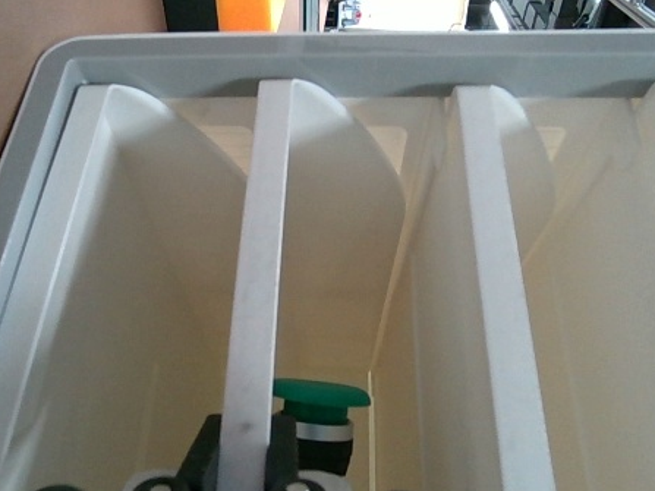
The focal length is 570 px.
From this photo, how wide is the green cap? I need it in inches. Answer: 0.6 inches
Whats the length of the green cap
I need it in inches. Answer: 1.1 inches
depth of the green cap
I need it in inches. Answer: 7.8 inches
